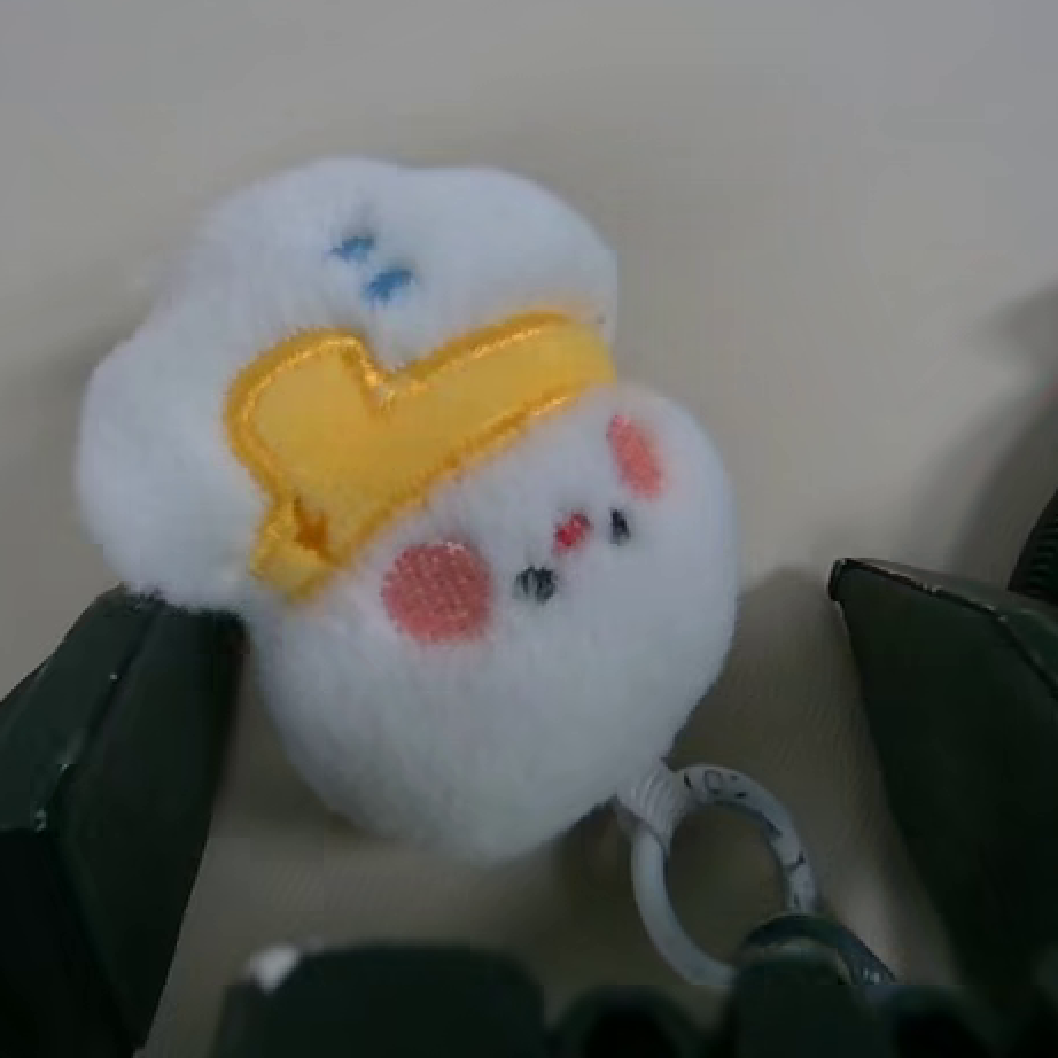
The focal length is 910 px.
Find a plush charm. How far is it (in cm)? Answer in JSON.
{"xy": [428, 510], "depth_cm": 7.7}
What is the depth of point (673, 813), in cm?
8.8
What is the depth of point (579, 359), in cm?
8.6
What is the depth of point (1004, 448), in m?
0.116
